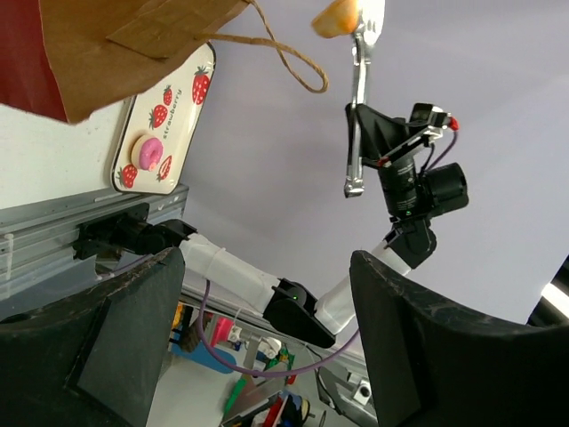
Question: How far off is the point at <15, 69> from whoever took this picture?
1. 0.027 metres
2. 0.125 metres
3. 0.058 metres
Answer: 2

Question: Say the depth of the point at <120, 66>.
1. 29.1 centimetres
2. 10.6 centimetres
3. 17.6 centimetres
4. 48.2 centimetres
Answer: 3

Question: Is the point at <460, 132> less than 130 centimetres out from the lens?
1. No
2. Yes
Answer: 2

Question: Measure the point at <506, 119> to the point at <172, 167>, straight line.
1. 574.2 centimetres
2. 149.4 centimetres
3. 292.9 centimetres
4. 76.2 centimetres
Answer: 4

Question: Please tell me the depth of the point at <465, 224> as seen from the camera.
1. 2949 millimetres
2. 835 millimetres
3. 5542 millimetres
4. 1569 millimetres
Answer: 2

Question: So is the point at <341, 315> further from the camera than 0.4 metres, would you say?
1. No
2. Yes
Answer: 2

